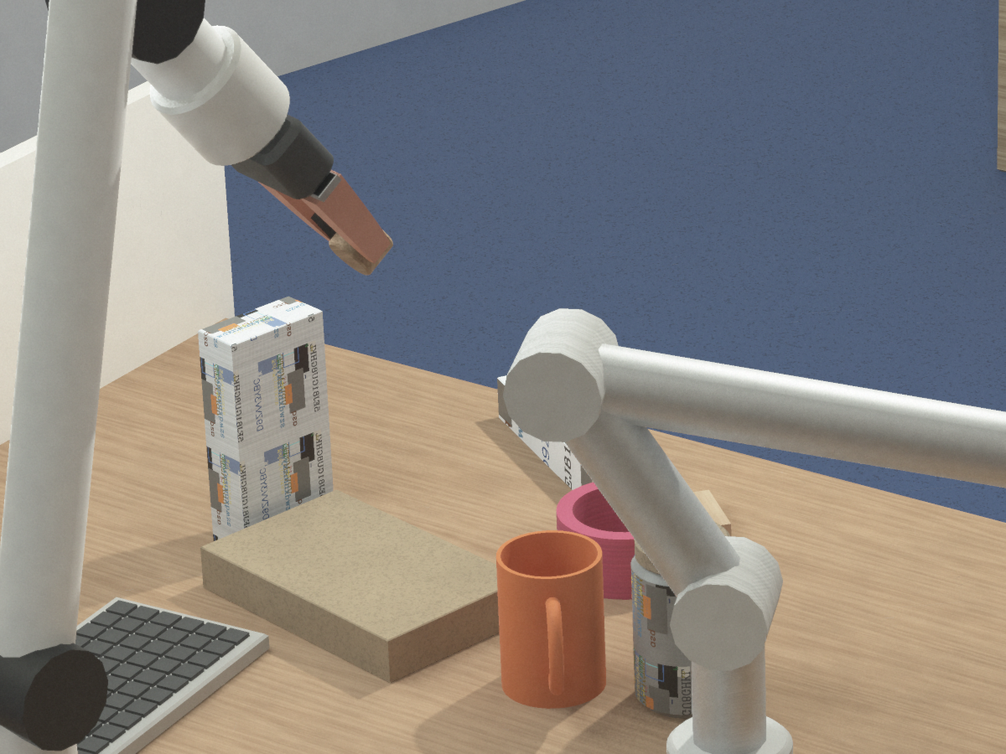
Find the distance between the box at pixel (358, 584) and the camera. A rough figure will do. About 3.1 m.
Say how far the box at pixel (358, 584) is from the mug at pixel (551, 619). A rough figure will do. About 0.2 m.
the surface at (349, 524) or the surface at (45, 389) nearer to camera The surface at (45, 389).
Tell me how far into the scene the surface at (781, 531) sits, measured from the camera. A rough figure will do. About 3.2 m.
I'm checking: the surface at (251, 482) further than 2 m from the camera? Yes.
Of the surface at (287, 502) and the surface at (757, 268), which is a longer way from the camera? The surface at (757, 268).
